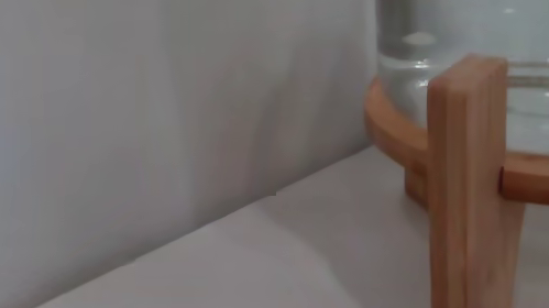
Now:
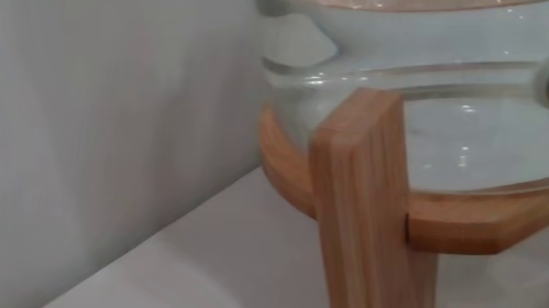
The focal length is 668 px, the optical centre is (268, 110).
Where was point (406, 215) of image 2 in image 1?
[501, 167]
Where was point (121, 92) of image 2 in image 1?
[237, 72]
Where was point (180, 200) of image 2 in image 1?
[275, 178]
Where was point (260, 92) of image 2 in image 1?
[353, 89]
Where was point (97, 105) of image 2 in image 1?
[216, 80]
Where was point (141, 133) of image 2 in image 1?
[249, 111]
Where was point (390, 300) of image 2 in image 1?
[481, 238]
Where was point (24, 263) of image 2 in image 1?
[143, 211]
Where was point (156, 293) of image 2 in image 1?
[254, 249]
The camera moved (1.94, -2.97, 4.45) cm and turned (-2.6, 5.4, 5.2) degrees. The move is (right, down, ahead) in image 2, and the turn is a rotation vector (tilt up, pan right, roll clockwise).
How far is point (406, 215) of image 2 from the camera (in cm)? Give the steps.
In image 1: (501, 167)
Lens distortion: small
With the camera's turn undone = (501, 167) rotated by (2.6, -5.4, -5.2) degrees = (435, 118)
Parallax in y = 118 - 215 = -97 px
Pixels from centre = 118 - 110 = 8 px
Depth = (focal length · move down - pixels from centre · move ahead) / parallax = (668 · (-2.97) - 8 · 4.45) / (-97) = (-1983.96 - 35.6) / (-97) = -2019.56 / (-97) = 20.8 cm
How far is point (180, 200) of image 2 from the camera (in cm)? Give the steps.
In image 1: (275, 178)
Lens distortion: small
With the camera's turn undone = (275, 178) rotated by (2.6, -5.4, -5.2) degrees = (217, 150)
Parallax in y = 150 - 200 = -50 px
Pixels from centre = 150 - 110 = 40 px
Depth = (focal length · move down - pixels from centre · move ahead) / parallax = (668 · (-2.97) - 40 · 4.45) / (-50) = (-1983.96 - 178) / (-50) = -2161.96 / (-50) = 43.2 cm
